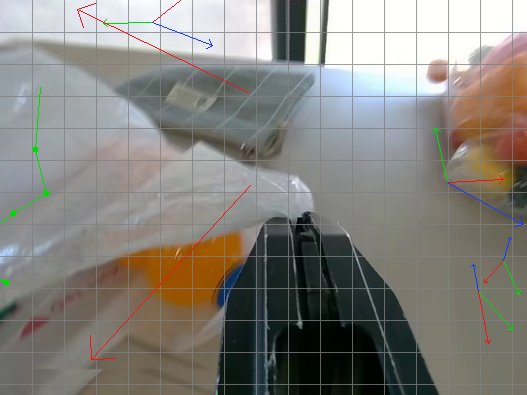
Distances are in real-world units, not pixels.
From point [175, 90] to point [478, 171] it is 279 millimetres.
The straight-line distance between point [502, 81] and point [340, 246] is 250 millimetres.
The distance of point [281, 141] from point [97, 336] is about 197 millimetres.
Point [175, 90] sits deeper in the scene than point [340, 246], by 263 millimetres.
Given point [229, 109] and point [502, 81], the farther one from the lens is point [229, 109].
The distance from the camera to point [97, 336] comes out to 156 millimetres.
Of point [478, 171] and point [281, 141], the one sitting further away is point [281, 141].
